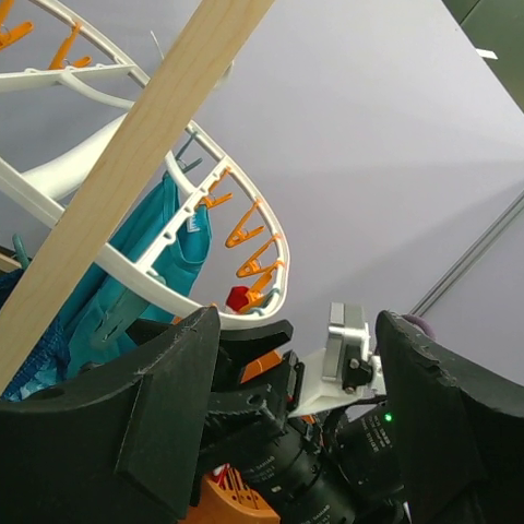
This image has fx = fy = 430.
Query: Compared with the jaws, is the wooden pole at x=221, y=24 on the left or the right?
Result: Left
Query: What's the along-axis gap between the gripper tips and the wooden pole at x=221, y=24? I need it in cm. Round it.
Result: Approximately 12 centimetres
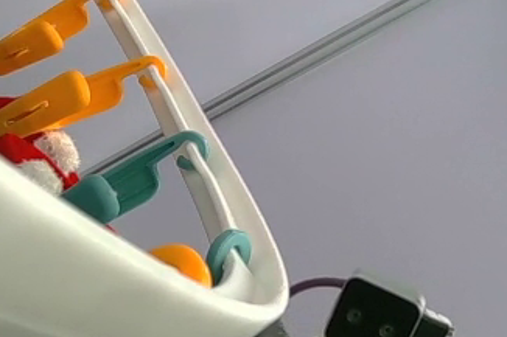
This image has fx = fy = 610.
Query: Compared with the jaws, is the orange peg at x=62, y=97 on the left or the right?
Result: Left
Query: What's the along-axis gap between the gripper tips and the orange peg at x=62, y=97? I need it in cm. Round it.
Result: Approximately 6 centimetres
